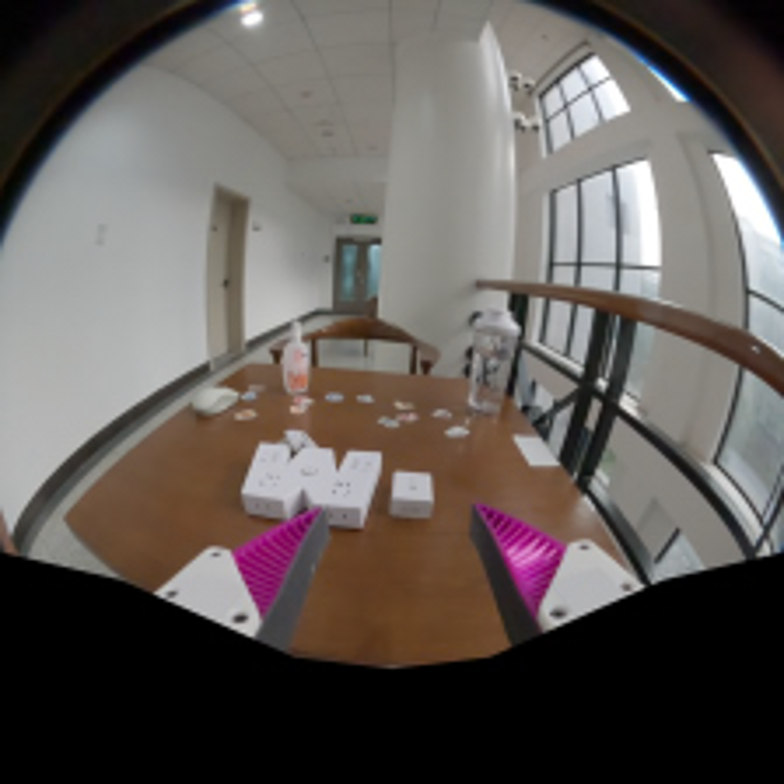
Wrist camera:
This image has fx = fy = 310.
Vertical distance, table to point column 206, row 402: 2.7 centimetres
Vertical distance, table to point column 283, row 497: 3.4 centimetres
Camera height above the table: 24.4 centimetres
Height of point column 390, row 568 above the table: 0.0 centimetres
